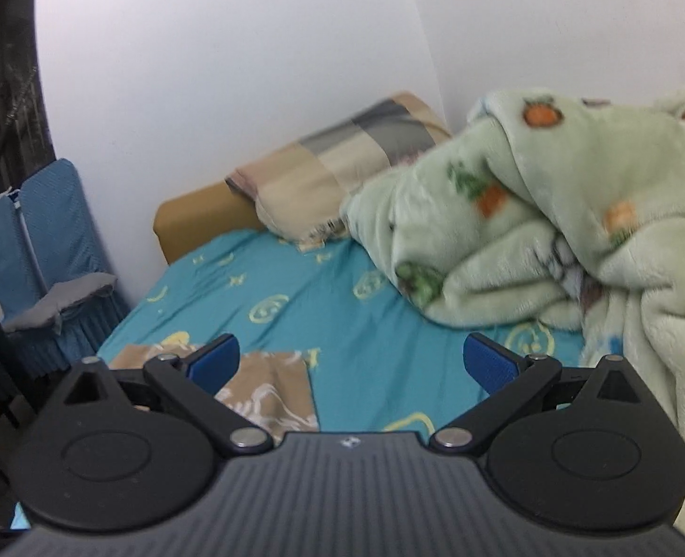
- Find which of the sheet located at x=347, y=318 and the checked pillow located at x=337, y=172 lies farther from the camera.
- The checked pillow
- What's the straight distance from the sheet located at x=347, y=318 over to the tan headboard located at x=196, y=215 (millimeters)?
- 756 millimeters
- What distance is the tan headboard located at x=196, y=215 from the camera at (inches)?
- 41.7 inches
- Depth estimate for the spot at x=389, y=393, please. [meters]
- 0.377 meters
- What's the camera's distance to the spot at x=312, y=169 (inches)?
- 37.2 inches
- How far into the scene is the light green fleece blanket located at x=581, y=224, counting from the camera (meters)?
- 0.272 meters
